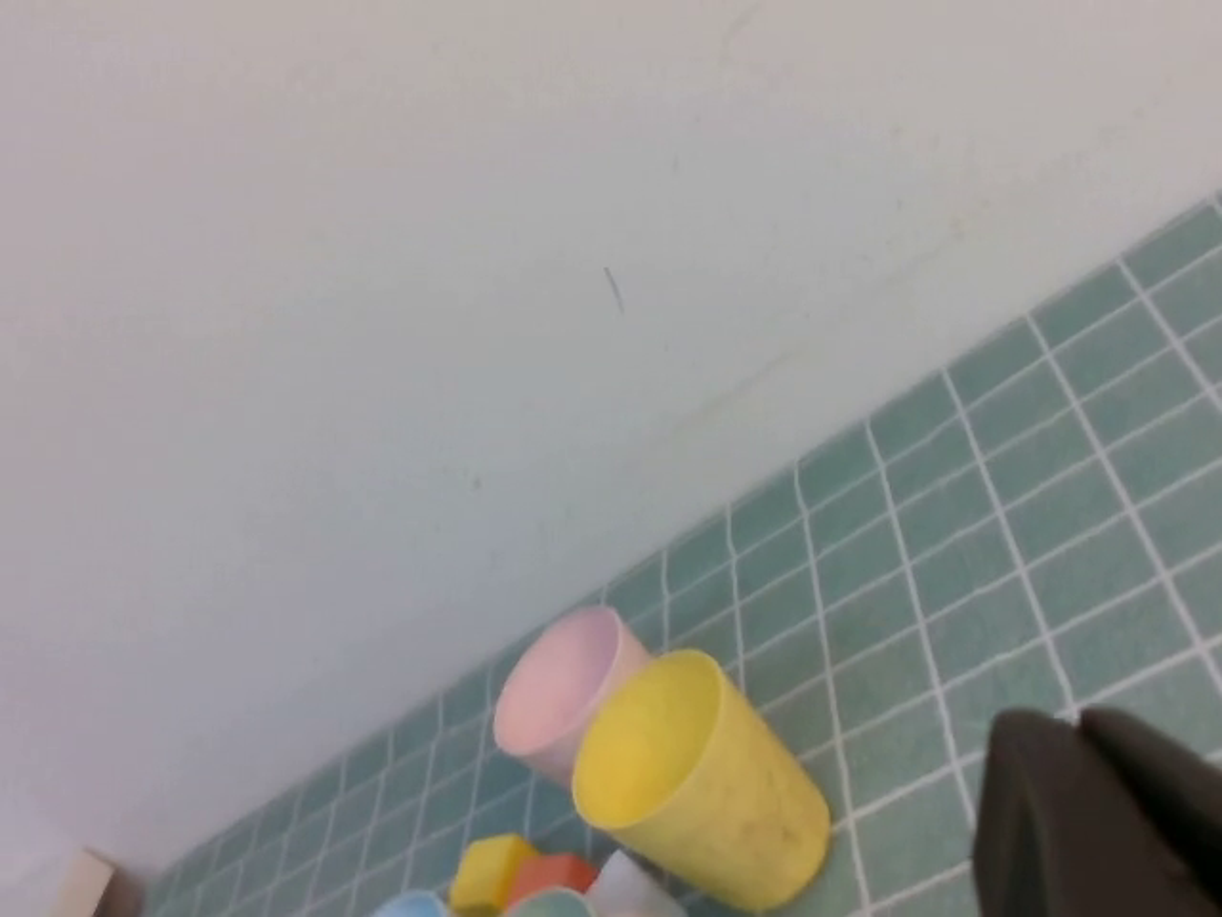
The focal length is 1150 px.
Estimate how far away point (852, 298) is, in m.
0.644
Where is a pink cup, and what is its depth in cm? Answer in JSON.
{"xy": [583, 658], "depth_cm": 58.0}
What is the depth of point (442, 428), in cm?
69.7
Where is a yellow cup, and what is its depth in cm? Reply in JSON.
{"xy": [701, 822], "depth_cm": 43.8}
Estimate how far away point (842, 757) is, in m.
0.514
